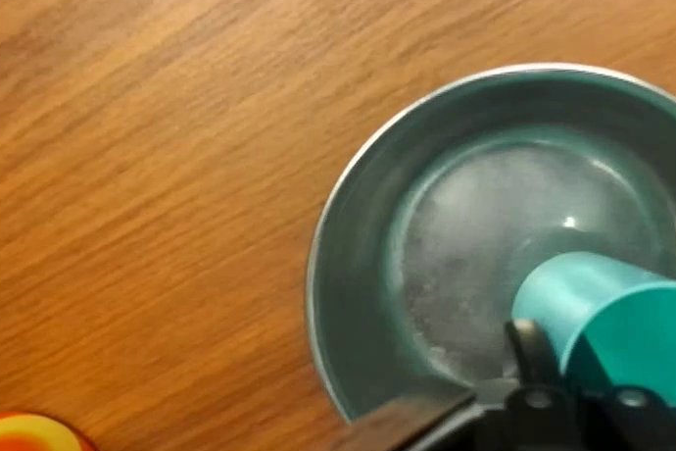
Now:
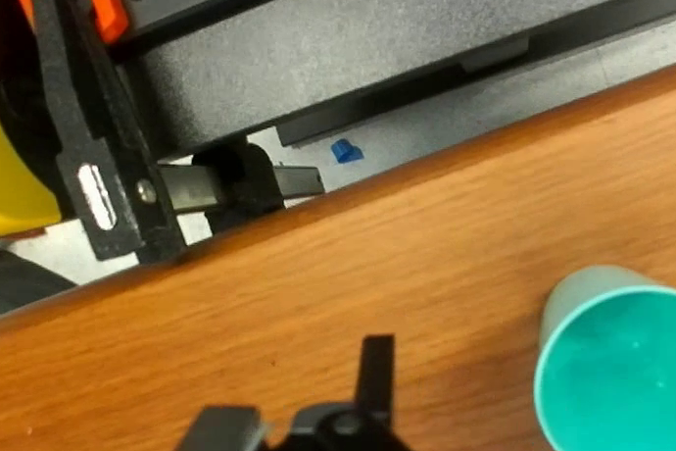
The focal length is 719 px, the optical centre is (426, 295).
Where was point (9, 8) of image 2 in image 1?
out of view
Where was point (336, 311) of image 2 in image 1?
out of view
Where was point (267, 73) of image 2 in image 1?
out of view
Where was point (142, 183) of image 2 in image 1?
out of view
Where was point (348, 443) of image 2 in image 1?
on the gripper
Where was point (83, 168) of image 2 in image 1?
out of view
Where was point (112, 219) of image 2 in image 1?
out of view
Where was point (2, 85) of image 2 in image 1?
out of view
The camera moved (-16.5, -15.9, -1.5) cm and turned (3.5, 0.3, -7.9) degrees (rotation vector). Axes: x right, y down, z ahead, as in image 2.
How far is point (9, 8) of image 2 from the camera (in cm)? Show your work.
In image 1: out of view, so can't triangulate
Estimated depth ≈ 22.6 cm
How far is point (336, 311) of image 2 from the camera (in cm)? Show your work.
In image 1: out of view, so can't triangulate
Estimated depth ≈ 24.7 cm
